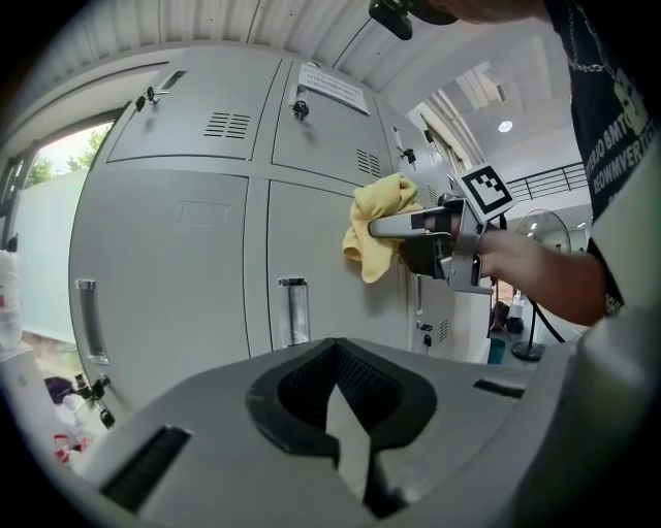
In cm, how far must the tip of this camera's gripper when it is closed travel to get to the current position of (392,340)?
25.5

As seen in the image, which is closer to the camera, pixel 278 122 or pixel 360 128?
pixel 278 122

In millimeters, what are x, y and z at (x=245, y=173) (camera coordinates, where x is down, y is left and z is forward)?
(-131, 125, 193)

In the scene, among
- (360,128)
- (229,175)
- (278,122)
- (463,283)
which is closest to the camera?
(463,283)

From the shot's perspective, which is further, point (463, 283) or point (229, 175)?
point (229, 175)

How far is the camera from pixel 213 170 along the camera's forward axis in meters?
0.170

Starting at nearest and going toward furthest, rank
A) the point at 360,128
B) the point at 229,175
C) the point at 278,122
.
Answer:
the point at 229,175 → the point at 278,122 → the point at 360,128

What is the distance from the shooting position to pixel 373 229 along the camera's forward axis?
21.4cm

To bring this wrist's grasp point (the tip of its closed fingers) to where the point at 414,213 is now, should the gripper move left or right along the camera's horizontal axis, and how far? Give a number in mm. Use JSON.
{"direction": "right", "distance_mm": 95}

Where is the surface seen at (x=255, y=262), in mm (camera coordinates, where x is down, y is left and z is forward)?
(-1, 100, 194)

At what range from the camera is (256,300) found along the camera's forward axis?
0.190 meters

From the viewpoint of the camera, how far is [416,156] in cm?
43.7

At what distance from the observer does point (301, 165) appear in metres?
0.237

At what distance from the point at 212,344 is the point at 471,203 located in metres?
0.351

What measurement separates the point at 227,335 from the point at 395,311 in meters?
0.303

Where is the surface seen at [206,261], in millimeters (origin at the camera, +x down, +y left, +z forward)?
(-2, 155, 163)

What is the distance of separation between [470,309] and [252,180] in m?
0.732

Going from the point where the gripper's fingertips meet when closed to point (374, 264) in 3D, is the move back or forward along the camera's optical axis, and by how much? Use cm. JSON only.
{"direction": "forward", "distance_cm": 9.9}

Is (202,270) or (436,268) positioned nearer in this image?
(202,270)

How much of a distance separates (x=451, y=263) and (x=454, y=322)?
1.621 ft

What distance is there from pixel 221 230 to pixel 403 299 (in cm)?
35.9

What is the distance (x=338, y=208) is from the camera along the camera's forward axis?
26.4 cm

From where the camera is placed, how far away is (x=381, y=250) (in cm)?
21.4

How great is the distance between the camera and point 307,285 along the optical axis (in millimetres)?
226

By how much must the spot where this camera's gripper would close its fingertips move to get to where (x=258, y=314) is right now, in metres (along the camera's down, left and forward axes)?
(0.014, 0.103, 0.080)

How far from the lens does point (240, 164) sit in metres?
0.189

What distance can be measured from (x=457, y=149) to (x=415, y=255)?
6055 millimetres
